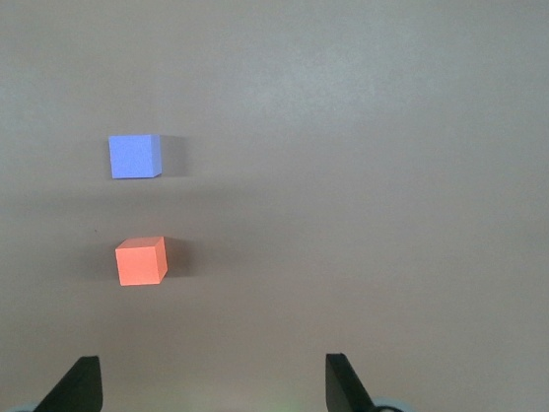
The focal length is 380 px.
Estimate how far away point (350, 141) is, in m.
0.590
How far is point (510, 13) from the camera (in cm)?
53.9
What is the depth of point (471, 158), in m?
0.589
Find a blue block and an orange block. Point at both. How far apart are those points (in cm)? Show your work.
Blue block: pixel (134, 154), depth ~ 54.1 cm
Orange block: pixel (141, 257), depth ~ 58.0 cm
Offset in the image plane ~ 15.1 cm
Depth offset = 58.0 - 54.1 = 3.9 cm
Total distance = sqrt(offset in the image plane**2 + depth offset**2) = sqrt(15.1**2 + 3.9**2) = 15.6 cm
